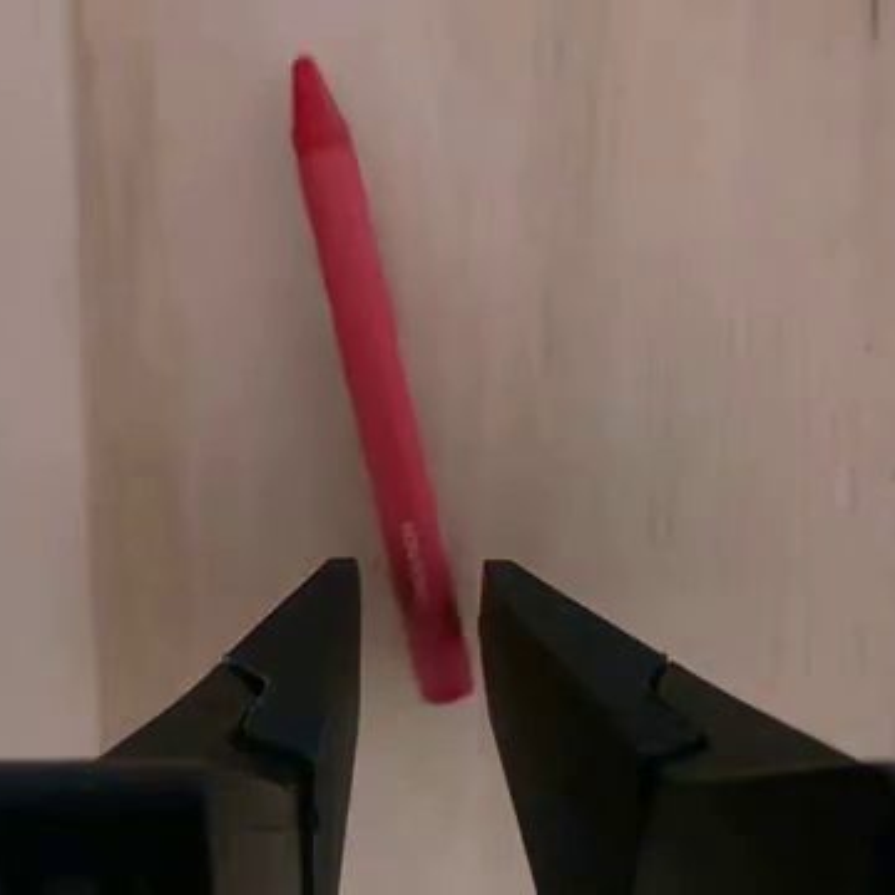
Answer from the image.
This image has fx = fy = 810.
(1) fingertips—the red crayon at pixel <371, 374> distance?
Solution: 3.0 centimeters
